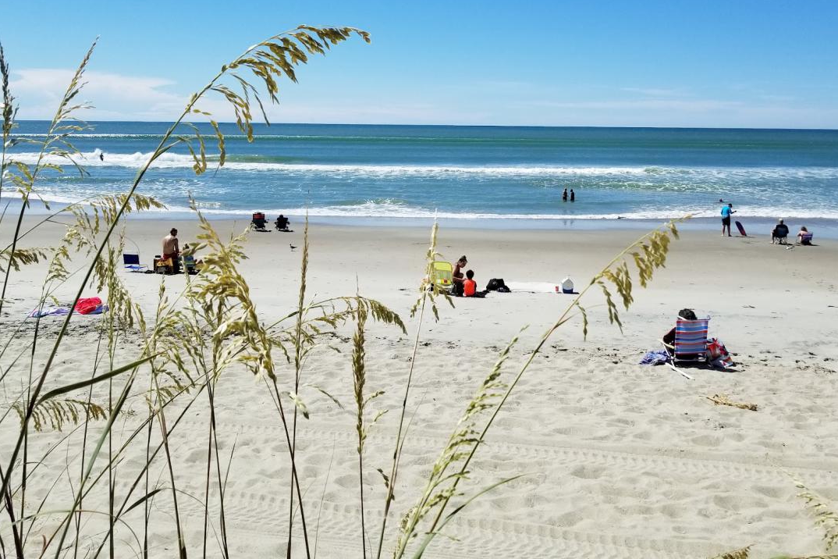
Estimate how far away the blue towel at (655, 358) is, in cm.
869.5
